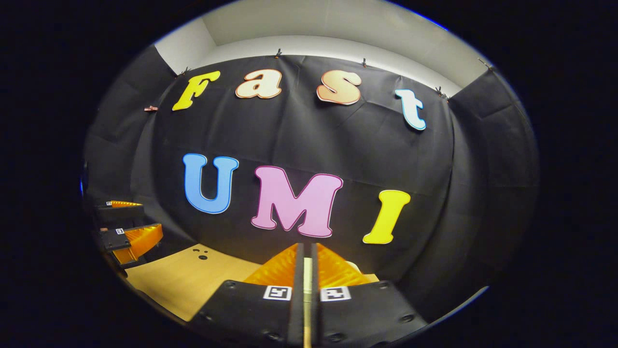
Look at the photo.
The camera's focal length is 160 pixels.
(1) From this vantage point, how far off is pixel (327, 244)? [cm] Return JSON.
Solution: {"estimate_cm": 63}
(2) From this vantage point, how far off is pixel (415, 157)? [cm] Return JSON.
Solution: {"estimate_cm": 58}
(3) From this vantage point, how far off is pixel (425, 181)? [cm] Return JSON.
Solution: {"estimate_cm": 59}
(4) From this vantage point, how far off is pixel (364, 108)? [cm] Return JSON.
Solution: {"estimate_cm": 58}
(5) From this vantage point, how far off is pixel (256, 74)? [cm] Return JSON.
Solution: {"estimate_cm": 56}
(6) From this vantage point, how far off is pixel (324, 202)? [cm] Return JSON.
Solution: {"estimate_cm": 60}
